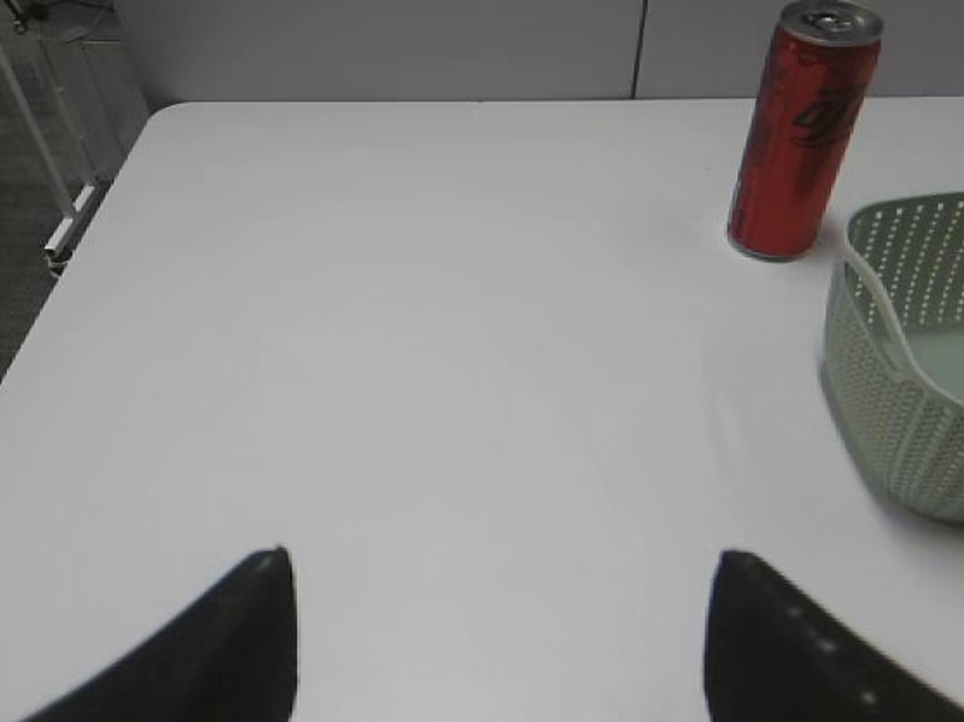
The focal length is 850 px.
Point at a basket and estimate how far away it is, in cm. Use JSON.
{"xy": [954, 344], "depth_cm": 48.2}
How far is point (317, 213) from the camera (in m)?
0.586
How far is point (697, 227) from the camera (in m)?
0.569
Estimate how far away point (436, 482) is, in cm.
43.0
